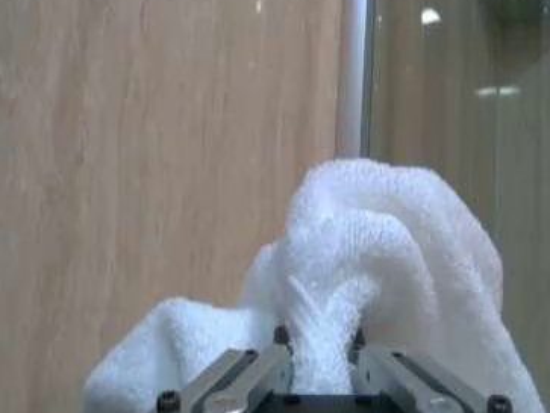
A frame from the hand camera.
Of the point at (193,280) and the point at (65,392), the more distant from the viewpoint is the point at (193,280).
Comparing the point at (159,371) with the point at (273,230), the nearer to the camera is the point at (159,371).
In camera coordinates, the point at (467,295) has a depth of 21.1 centimetres.
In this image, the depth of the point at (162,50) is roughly 51.0 centimetres.
